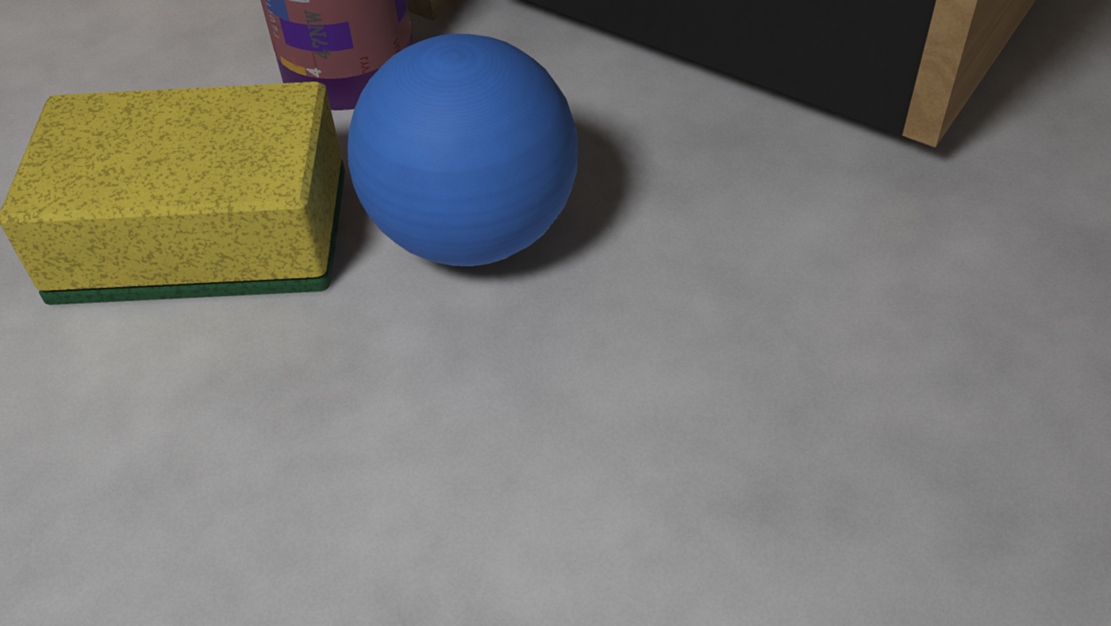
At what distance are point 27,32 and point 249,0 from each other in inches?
3.63

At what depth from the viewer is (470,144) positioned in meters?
0.324

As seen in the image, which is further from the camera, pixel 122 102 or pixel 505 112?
pixel 122 102

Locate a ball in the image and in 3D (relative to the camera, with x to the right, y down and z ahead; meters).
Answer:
(463, 149), at (-0.026, -0.047, 0.324)

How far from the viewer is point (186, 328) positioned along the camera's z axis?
1.191 feet

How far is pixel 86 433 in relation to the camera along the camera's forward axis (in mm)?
337

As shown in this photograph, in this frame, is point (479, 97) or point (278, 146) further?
point (278, 146)

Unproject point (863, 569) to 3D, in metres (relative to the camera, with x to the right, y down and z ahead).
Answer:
(0.081, 0.068, 0.299)

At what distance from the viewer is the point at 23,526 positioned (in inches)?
12.47

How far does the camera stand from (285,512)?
317 mm

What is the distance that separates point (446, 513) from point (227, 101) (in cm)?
15.9

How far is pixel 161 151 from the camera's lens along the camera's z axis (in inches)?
14.13

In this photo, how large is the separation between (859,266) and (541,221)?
4.21 inches

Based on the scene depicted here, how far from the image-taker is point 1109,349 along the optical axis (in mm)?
344

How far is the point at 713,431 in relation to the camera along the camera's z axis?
1.081 feet

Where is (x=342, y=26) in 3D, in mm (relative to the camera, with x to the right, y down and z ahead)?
(-76, -102, 406)

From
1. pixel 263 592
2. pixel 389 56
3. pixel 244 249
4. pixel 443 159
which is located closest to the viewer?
pixel 263 592

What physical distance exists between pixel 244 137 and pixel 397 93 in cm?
6.3
